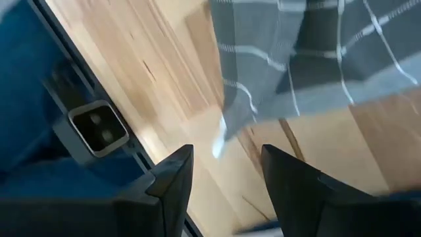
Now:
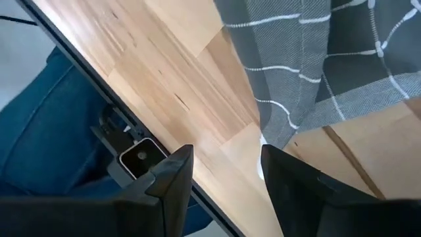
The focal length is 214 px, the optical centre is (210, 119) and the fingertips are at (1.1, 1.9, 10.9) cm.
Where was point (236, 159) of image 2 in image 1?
[194, 139]
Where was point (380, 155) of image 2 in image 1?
[321, 153]
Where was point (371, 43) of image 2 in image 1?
[334, 46]
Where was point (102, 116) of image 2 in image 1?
[57, 70]
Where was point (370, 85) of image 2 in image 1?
[325, 86]
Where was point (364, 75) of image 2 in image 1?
[323, 75]
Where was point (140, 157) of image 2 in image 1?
[94, 121]
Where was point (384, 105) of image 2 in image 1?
[333, 107]
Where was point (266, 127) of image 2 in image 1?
[228, 111]
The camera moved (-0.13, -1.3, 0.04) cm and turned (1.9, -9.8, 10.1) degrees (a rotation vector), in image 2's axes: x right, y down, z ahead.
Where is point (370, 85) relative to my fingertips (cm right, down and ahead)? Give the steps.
Match in image 1: (325, 86)
Lens distortion: small
Without the rotation = (325, 86) rotated by (-1.9, 9.8, -10.1) degrees = (368, 65)
Disparity in y = 65 - 85 = -20 px
Pixels from centre = 65 - 119 = -54 px
Depth = (focal length * move down - pixels from centre * move ahead) / disparity = (214 * (-1.3) - (-54) * 0.04) / (-20) = (-278.2 - (-2.16)) / (-20) = -276.04 / (-20) = 13.8 cm
Right of the camera ≈ 10.5 cm
Down from the camera ≈ -2.2 cm
Offset = (right, down, depth) - fingertips = (10.5, -2.2, 13.8) - (1.1, 1.9, 10.9) = (9.4, -4.1, 2.9) cm
Would the fingertips close on that exact spot? no
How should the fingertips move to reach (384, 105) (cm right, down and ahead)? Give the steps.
Match in image 1: (333, 107)
Lens distortion: small
Without the rotation = (333, 107) rotated by (-1.9, 9.8, -10.1) degrees = (383, 86)
Disparity in y = 86 - 105 = -19 px
Pixels from centre = 86 - 119 = -33 px
Depth = (focal length * move down - pixels from centre * move ahead) / disparity = (214 * (-1.3) - (-33) * 0.04) / (-19) = (-278.2 - (-1.32)) / (-19) = -276.88 / (-19) = 14.6 cm
Right of the camera ≈ 12.1 cm
Down from the camera ≈ -1.0 cm
Offset = (right, down, depth) - fingertips = (12.1, -1.0, 14.6) - (1.1, 1.9, 10.9) = (11.0, -2.9, 3.7) cm
Would the fingertips close on that exact spot? no
